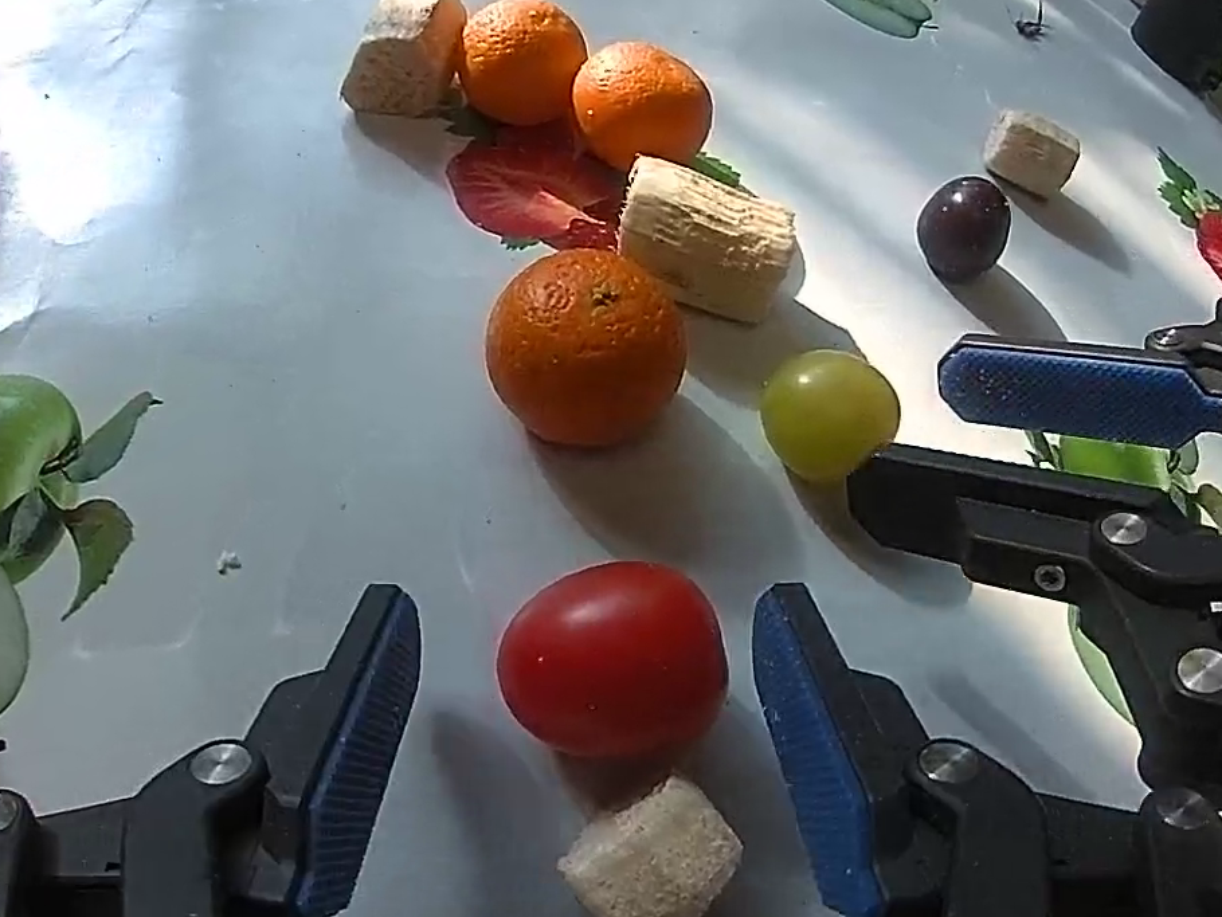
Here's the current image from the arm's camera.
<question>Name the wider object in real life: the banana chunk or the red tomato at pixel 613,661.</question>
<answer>the red tomato</answer>
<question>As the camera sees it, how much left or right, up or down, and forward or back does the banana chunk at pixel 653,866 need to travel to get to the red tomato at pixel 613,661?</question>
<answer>5 mm left, 28 mm up and 11 mm forward</answer>
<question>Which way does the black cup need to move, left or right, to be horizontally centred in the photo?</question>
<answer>left</answer>
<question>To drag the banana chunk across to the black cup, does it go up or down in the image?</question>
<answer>up</answer>
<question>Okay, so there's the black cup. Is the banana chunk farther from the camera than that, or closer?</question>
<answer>closer</answer>
